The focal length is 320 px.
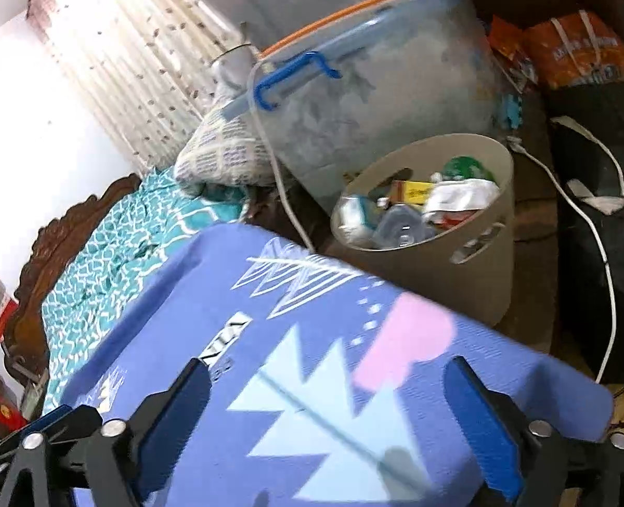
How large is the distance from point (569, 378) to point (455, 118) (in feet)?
1.268

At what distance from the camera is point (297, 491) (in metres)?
0.143

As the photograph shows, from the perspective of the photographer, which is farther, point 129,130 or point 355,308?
point 129,130

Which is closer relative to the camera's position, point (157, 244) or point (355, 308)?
point (355, 308)

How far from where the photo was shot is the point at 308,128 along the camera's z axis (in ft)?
1.726

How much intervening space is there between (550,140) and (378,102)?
464mm

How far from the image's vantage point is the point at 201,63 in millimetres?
1281

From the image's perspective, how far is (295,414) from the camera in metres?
0.187

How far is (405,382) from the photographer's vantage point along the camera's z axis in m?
0.159

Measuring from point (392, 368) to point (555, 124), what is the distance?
754mm

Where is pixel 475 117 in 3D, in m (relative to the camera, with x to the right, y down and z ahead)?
(0.236, -0.207, 0.400)

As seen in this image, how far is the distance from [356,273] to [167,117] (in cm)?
188.8

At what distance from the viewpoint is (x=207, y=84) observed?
1383 mm

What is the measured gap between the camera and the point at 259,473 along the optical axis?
0.165 metres

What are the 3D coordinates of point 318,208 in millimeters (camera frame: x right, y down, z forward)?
(16, -112, 788)

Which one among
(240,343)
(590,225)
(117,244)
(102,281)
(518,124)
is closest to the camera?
(240,343)

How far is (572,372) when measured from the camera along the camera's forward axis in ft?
0.422

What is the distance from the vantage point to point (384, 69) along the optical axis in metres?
0.380

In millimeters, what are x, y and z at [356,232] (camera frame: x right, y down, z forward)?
(48, -23, 342)

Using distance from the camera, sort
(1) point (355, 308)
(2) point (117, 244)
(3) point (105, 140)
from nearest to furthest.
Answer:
(1) point (355, 308) → (2) point (117, 244) → (3) point (105, 140)

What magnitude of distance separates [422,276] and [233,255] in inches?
11.57

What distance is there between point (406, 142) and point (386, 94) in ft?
0.281

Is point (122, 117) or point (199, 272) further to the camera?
point (122, 117)
